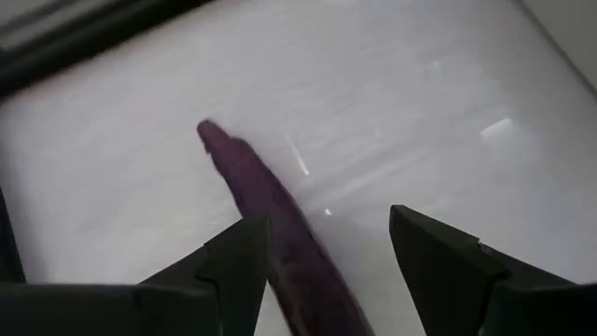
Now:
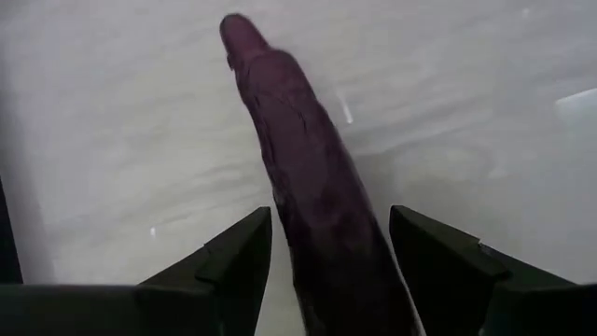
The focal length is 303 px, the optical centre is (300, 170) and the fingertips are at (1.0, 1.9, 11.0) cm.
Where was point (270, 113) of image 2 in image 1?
[236, 176]
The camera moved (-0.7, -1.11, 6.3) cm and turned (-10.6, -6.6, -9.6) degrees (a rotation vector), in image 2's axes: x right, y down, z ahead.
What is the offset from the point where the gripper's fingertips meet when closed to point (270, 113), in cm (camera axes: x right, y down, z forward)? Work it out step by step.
Same point in image 1: (236, 176)
Lens distortion: small
Without the rotation = (236, 176) rotated by (10.6, 6.6, 9.6) degrees = (276, 112)
Shift in x = 276 − 270 = 6 px, too small to triangulate
Depth by eye ≈ 10.7 cm
Right of the camera = (x − centre x) × depth ÷ focal length = (270 − 300) × 10.7 ÷ 303 = -1.1 cm
Down from the camera = (y − centre y) × depth ÷ focal length = (113 − 170) × 10.7 ÷ 303 = -2.0 cm
Offset = (right, down, depth) − fingertips = (-1.1, -2.0, 10.7) − (1.0, 1.9, 11.0) = (-2.1, -3.9, -0.3) cm
Would closing now pinch that exact spot? no
